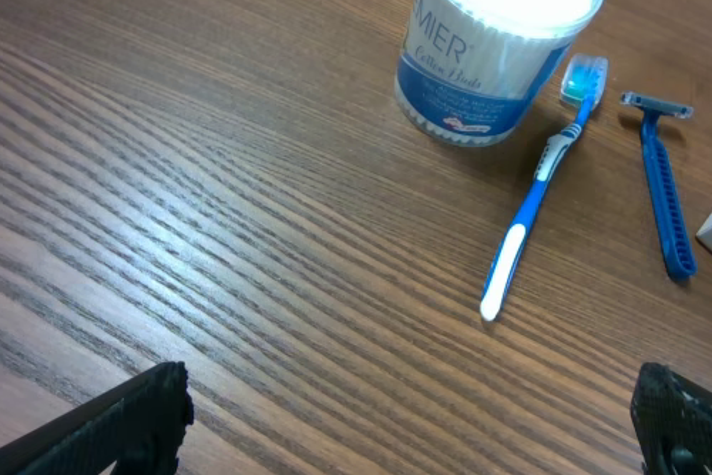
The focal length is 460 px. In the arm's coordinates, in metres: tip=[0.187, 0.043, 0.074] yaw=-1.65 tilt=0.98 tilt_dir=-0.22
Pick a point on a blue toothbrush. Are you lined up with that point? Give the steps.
Blue toothbrush: at (585, 73)
Going straight down, the gripper lands at: (358, 426)
Error right in the picture ~ 0.123 m
Error up in the picture ~ 0.201 m
Picture right, in the arm's axes = (cos(yaw), sin(yaw)) = (cos(-1.65), sin(-1.65)) = (-0.079, -0.997)
Picture up, in the arm's axes = (-sin(yaw), cos(yaw)) = (0.997, -0.079)
Move = error right * picture right + error up * picture up = 0.123 * (-0.079, -0.997) + 0.201 * (0.997, -0.079) = (0.191, -0.139) m
Target = tip + move = (0.187, 0.043) + (0.191, -0.139) = (0.378, -0.096) m
Distance to move = sqrt(0.191**2 + (-0.139)**2) = 0.236 m
Lined up (within 0.02 m)? 0.236 >= 0.02, so no
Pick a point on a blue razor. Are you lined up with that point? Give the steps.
Blue razor: at (664, 197)
Going straight down, the gripper lands at: (358, 426)
Error right in the picture ~ 0.156 m
Error up in the picture ~ 0.118 m
Picture right, in the arm's axes = (cos(yaw), sin(yaw)) = (cos(-1.65), sin(-1.65)) = (-0.079, -0.997)
Picture up, in the arm's axes = (-sin(yaw), cos(yaw)) = (0.997, -0.079)
Move = error right * picture right + error up * picture up = 0.156 * (-0.079, -0.997) + 0.118 * (0.997, -0.079) = (0.105, -0.165) m
Target = tip + move = (0.187, 0.043) + (0.105, -0.165) = (0.292, -0.122) m
Distance to move = sqrt(0.105**2 + (-0.165)**2) = 0.196 m
Lined up (within 0.02 m)? 0.196 >= 0.02, so no
